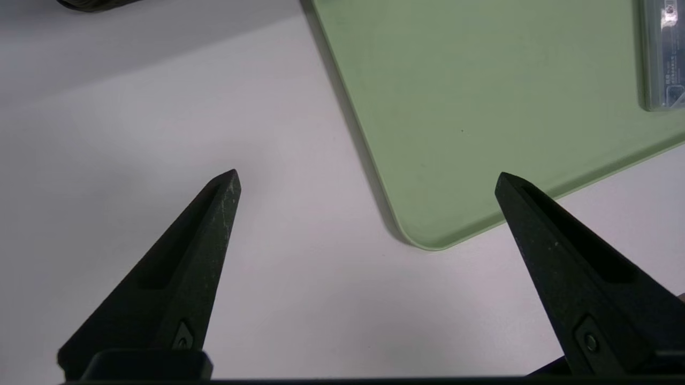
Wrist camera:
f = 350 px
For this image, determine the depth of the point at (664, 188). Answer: 13.1 in
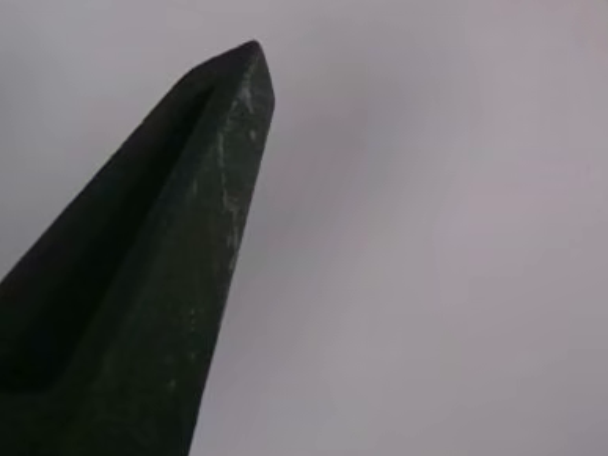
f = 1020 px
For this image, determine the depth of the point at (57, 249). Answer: 3.8 in
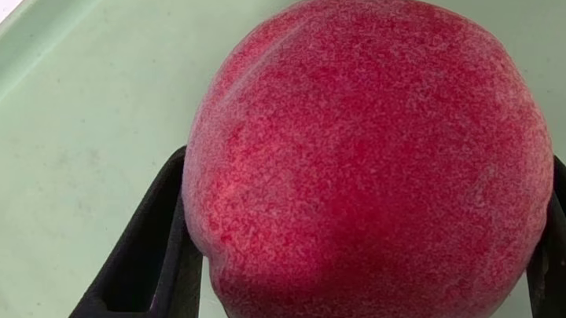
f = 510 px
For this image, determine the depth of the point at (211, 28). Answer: 6.0 in
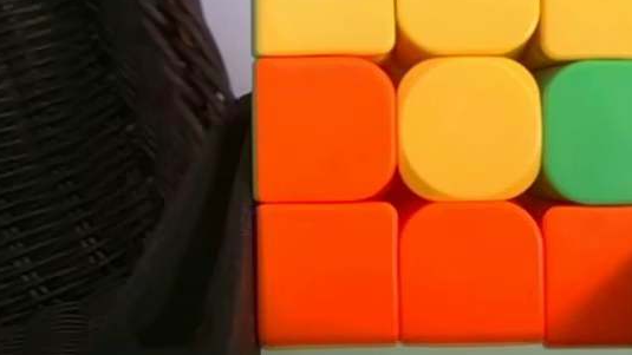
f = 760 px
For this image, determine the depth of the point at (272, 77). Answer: 4.2 in
